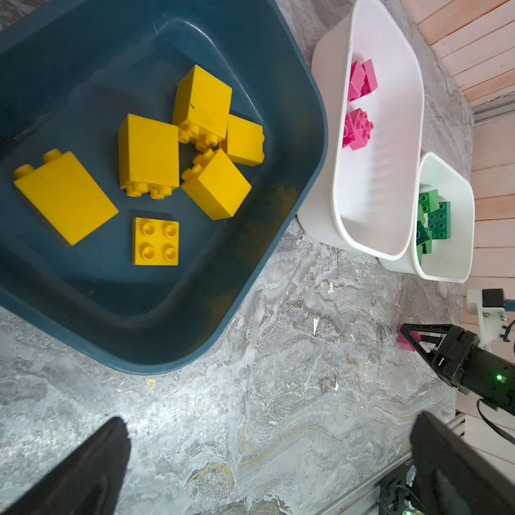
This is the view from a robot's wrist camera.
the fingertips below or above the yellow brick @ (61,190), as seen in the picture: Below.
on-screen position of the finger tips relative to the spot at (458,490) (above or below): Above.
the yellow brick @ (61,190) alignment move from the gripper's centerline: Left by 11.2 centimeters, up by 5.1 centimeters.
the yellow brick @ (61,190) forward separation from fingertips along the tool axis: 9.9 centimeters.
